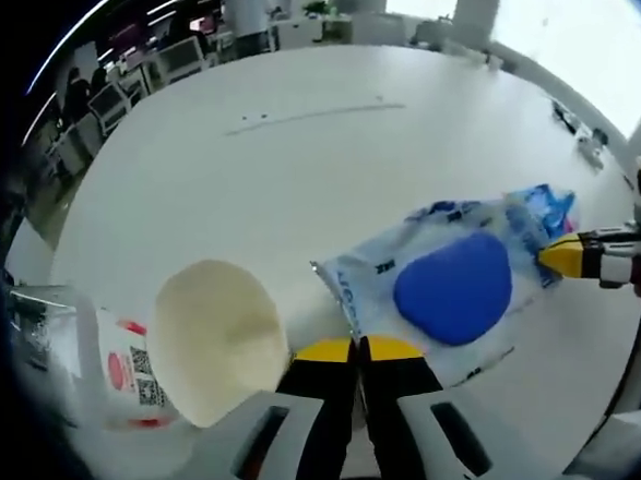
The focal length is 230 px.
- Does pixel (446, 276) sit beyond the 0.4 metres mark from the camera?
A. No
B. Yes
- A. No
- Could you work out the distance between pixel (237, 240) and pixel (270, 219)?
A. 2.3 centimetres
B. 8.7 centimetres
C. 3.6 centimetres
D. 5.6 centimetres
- C. 3.6 centimetres
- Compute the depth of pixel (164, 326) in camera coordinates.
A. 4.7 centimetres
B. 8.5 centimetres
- B. 8.5 centimetres
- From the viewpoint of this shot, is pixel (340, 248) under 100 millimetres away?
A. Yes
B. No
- B. No
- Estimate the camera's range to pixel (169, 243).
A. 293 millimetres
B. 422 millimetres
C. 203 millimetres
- C. 203 millimetres
